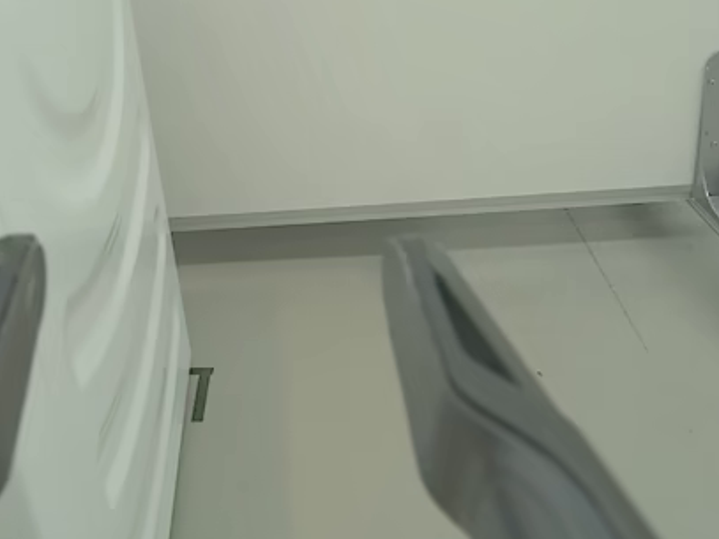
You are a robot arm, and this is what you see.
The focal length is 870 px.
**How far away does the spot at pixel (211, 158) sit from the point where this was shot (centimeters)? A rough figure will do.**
97

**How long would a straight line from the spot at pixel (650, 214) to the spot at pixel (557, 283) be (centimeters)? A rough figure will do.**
20

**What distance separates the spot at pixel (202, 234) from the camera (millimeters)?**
1160

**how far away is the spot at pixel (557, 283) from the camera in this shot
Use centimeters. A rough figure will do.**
105

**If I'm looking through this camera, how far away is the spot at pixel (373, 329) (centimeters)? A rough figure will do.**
97

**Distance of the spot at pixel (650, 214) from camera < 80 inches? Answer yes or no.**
yes

